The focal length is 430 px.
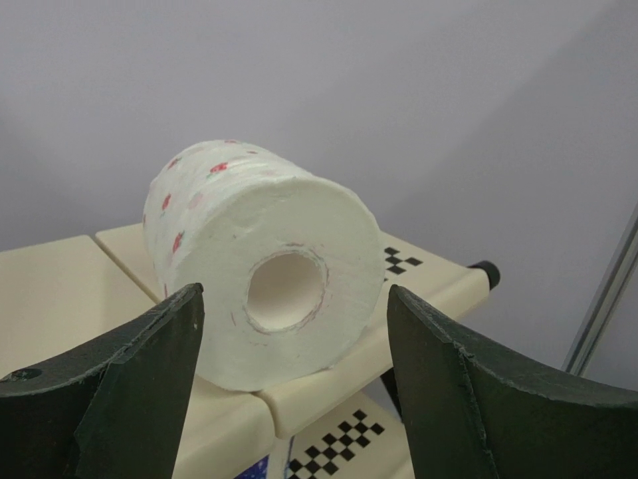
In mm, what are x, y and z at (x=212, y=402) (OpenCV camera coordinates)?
(-53, 82, 212)

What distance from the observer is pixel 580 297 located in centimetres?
85.9

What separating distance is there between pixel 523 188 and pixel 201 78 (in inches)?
19.95

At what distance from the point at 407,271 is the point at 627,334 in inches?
27.75

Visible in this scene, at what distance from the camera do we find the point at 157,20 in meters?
0.40

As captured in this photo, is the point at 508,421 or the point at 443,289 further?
the point at 443,289

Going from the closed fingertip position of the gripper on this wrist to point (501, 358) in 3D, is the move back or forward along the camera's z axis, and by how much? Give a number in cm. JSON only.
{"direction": "back", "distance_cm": 6.0}

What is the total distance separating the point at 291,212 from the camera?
0.20 m

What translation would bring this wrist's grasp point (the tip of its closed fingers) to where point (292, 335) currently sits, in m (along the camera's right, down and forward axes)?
(-0.006, 0.030, 0.079)

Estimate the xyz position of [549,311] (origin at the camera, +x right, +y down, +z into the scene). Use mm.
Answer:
(440, 137, 840)

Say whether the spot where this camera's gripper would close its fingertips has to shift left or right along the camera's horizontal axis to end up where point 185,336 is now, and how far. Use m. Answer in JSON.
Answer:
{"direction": "left", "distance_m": 0.029}

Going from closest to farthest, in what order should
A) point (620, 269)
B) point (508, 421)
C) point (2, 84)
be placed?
point (508, 421) < point (2, 84) < point (620, 269)

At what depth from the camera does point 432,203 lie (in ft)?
2.06

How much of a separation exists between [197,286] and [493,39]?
1.823 feet

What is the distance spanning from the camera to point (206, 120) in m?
0.46

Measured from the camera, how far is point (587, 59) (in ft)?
2.02

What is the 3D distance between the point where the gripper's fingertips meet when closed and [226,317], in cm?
6.9

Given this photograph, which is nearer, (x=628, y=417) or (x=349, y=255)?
(x=628, y=417)

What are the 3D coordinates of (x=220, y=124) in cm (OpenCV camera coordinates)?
(-10.8, -12.5, 46.6)

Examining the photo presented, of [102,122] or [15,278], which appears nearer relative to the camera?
[15,278]

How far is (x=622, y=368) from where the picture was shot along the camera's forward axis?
0.84 m

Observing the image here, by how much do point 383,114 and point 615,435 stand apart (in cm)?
52.4

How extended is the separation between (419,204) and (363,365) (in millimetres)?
400

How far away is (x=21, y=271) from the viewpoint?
304 millimetres

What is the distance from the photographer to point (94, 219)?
44.9cm

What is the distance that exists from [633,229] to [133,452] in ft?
3.09

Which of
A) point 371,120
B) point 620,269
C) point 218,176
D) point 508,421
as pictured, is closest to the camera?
point 508,421
